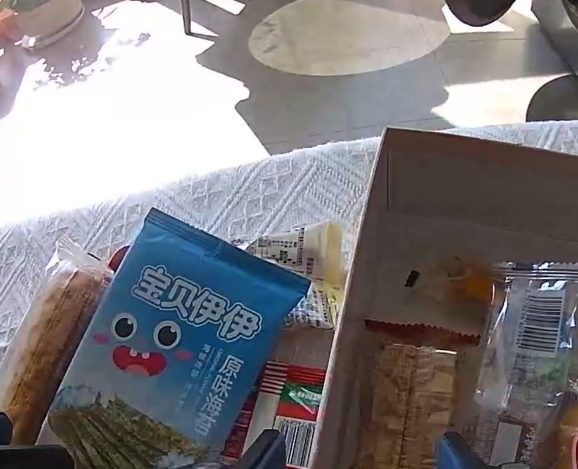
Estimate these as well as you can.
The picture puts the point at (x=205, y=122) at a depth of 125.5 cm.
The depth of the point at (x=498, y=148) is 22.5 cm.
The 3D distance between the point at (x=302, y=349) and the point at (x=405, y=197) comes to 9.4 cm.
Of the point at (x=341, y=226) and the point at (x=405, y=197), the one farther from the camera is the point at (x=341, y=226).
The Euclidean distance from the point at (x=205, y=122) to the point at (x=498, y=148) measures 109.7 cm.
